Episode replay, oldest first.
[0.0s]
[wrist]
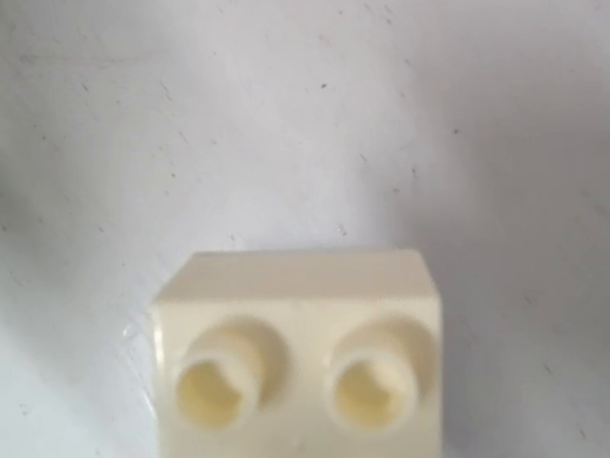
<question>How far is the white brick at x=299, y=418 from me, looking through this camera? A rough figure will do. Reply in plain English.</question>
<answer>Depth: 66 mm.</answer>
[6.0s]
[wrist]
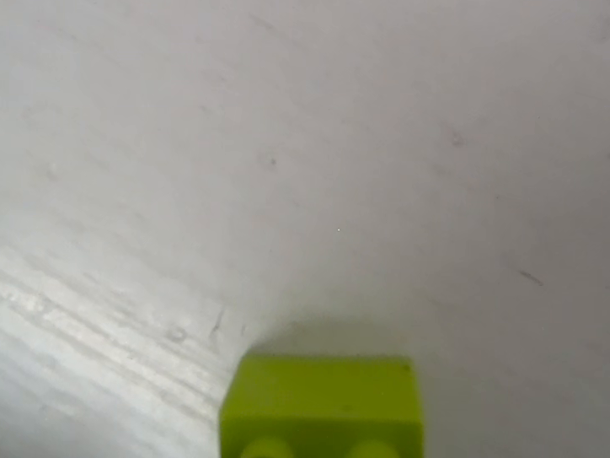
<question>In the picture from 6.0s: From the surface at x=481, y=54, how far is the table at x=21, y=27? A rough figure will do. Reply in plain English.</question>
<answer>79 mm or so.</answer>
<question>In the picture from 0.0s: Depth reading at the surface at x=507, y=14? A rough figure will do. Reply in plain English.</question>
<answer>Looks like 133 mm.</answer>
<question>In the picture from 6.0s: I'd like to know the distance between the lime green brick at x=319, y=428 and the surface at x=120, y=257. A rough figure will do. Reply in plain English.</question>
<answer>About 47 mm.</answer>
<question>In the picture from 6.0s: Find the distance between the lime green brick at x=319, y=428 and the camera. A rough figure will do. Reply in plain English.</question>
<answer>It's roughly 88 mm from the lens.</answer>
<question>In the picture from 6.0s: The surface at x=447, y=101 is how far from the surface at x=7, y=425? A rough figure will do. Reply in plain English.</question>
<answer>About 103 mm.</answer>
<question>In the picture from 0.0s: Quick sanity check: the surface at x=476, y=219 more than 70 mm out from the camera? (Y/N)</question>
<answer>Y.</answer>
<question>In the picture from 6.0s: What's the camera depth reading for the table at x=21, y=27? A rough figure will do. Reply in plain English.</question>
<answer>Close to 95 mm.</answer>
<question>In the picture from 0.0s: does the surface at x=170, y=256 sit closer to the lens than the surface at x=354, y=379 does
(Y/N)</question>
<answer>N.</answer>
